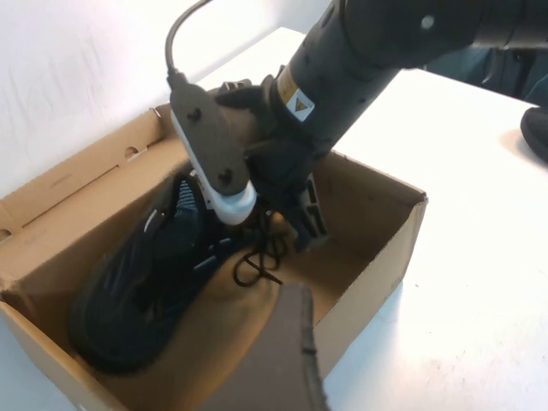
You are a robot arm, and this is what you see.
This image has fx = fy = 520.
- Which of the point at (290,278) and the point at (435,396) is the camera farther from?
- The point at (290,278) is the farther one.
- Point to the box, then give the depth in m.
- (368,275), 0.44 m
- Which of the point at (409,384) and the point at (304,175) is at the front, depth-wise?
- The point at (304,175) is nearer.
